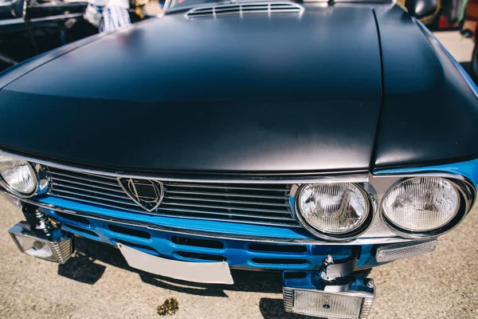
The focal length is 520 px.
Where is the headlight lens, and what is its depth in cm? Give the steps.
Location: (421, 203)
Edge pixels: (382, 209), (459, 198)
Size in pixels = √((459 − 382)² + (209 − 198)²) = 78 px
Actual size ≈ 16.3 cm
Depth = focal length × actual size / size in pixels = 520 × 16.3 / 78 = 108.7 cm
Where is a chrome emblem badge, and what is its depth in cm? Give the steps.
Location: (143, 192)
Edge pixels: (118, 180), (161, 200)
Size in pixels = √((161 − 118)² + (200 − 180)²) = 47 px
Actual size ≈ 10.9 cm
Depth = focal length × actual size / size in pixels = 520 × 10.9 / 47 = 120.6 cm
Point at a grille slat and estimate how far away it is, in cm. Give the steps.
Location: (181, 198)
Edge pixels: (49, 187), (288, 208)
Size in pixels = √((288 − 49)² + (208 − 187)²) = 240 px
Actual size ≈ 54.6 cm
Depth = focal length × actual size / size in pixels = 520 × 54.6 / 240 = 118.3 cm
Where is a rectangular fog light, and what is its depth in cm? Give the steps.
Location: (42, 243)
Edge pixels: (9, 232), (72, 253)
Size in pixels = √((72 − 9)² + (253 − 232)²) = 66 px
Actual size ≈ 18.3 cm
Depth = focal length × actual size / size in pixels = 520 × 18.3 / 66 = 144.2 cm
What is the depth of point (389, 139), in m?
1.076
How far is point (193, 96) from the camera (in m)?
1.217
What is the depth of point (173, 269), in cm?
131.6
